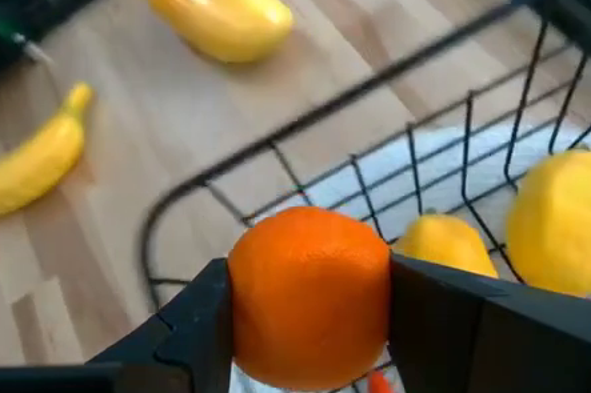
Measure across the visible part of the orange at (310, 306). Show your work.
Real span: about 4.1 cm
Edge pixels: (307, 207), (313, 389)
Apparent span = sqrt((313 - 307)^2 + (389 - 207)^2) = 182 px
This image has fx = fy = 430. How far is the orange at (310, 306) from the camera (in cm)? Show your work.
Depth = focal length * real span / apparent span = 430 * 4.1 / 182 = 9.7 cm
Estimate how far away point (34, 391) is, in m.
0.035
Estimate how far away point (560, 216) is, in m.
0.185
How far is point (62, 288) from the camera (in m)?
0.307
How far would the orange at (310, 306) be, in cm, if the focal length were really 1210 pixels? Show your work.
Depth = focal length * real span / apparent span = 1210 * 4.1 / 182 = 27.3 cm
